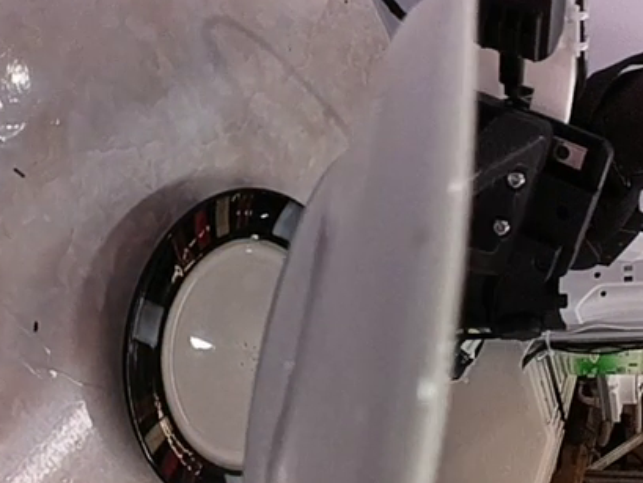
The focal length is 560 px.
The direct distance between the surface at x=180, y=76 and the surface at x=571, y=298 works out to 380 millimeters.
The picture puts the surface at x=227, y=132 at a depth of 389 millimeters.
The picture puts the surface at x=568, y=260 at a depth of 222 millimeters.
